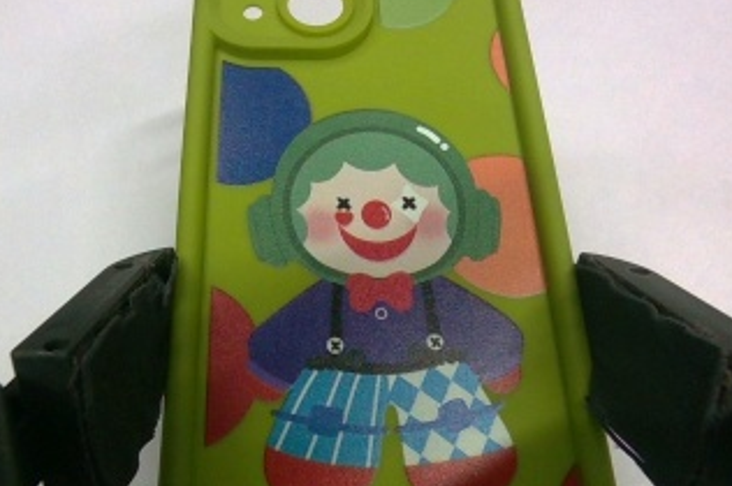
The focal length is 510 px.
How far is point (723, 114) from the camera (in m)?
0.169
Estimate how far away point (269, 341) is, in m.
0.084
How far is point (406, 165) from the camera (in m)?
0.094
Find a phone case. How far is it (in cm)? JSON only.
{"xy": [378, 420], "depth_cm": 8.0}
